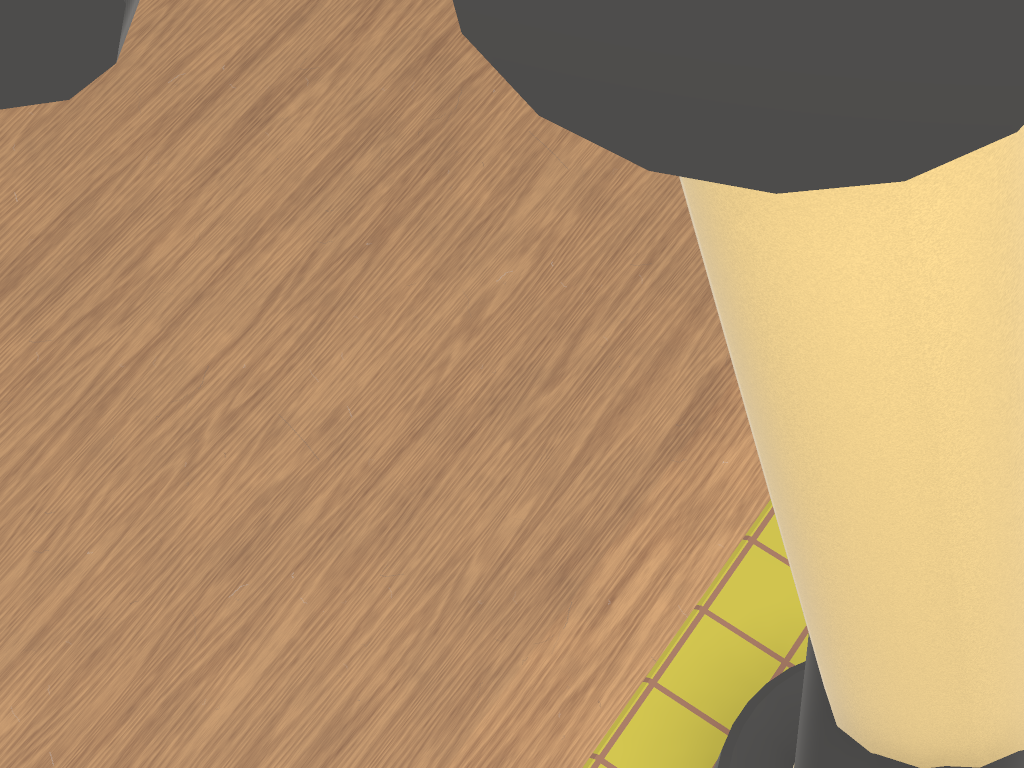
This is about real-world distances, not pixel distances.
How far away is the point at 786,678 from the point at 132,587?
2.944 feet

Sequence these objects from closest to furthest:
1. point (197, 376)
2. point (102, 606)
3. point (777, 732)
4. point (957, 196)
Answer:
1. point (957, 196)
2. point (777, 732)
3. point (102, 606)
4. point (197, 376)

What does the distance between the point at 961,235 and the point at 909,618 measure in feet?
0.512

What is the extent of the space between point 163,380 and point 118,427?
0.058 m

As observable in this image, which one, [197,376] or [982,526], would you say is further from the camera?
[197,376]

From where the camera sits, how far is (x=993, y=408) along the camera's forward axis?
410mm

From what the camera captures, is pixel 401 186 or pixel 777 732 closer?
pixel 777 732

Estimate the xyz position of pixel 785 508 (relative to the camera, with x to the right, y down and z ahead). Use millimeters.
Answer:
(68, 31, 471)

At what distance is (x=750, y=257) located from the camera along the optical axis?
1.208 ft

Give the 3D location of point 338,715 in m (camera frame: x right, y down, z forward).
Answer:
(-0.136, 0.261, 1.481)

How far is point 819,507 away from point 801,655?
340 millimetres

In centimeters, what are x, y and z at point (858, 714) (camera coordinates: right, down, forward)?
(10.3, 9.8, 55.8)

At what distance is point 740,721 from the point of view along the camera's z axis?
0.725 metres

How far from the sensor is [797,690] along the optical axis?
731 millimetres

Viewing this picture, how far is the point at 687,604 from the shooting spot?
1.543 metres

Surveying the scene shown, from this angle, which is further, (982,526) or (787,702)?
(787,702)

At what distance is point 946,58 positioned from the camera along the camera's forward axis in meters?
0.282

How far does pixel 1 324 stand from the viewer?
1.646m

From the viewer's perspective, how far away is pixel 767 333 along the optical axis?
39.0cm

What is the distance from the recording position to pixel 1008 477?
437 mm

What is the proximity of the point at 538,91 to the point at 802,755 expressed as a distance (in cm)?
35.9

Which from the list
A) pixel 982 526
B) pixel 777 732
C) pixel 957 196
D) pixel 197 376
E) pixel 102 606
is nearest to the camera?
pixel 957 196

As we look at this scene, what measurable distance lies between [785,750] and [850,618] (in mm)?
235
